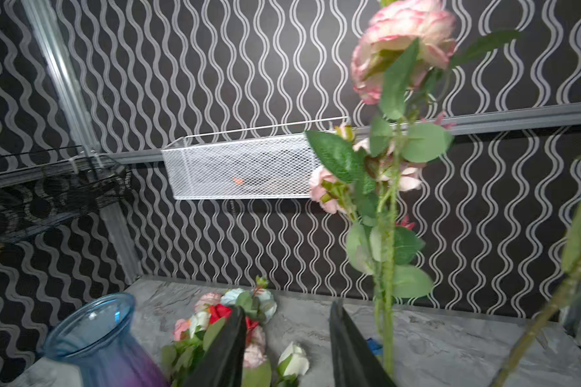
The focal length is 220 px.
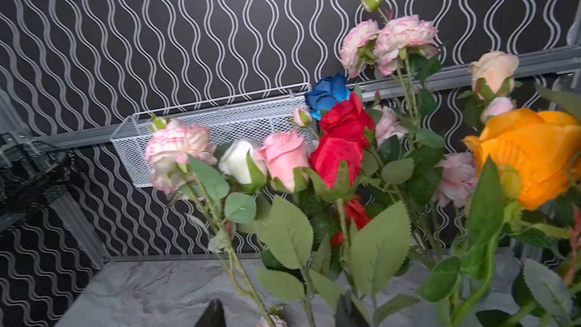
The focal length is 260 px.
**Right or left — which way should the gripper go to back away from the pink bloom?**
left

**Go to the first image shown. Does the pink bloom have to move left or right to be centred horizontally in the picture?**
left

